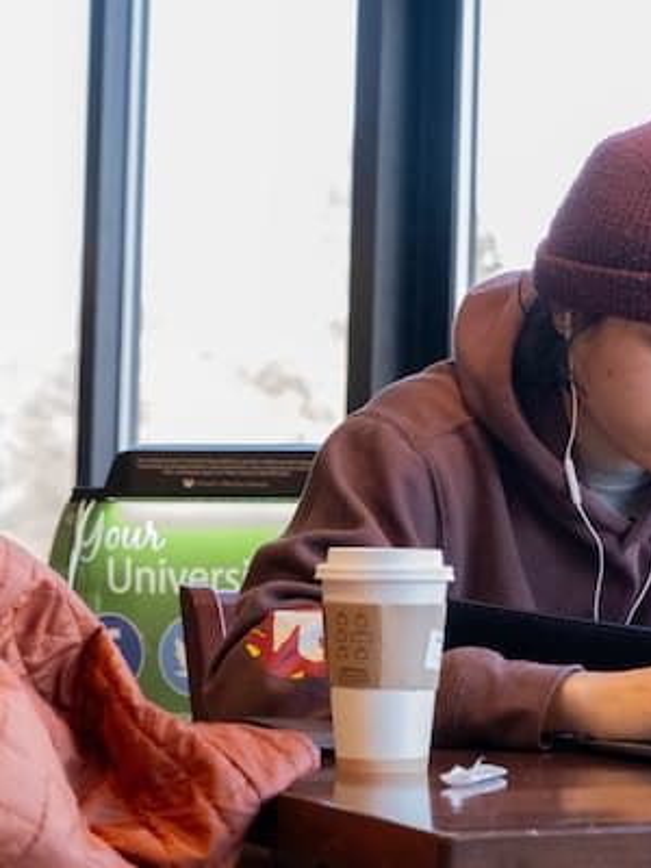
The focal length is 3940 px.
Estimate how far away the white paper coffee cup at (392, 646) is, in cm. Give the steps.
Opposite edges: (385, 547), (379, 772)
Actual size ≈ 15.3 cm
Size in the image = sqrt((385 - 379)^2 + (772 - 547)^2) = 225 px
Distance from the camera = focal length * actual size / size in the image = 3940 * 15.3 / 225 = 267.9 cm
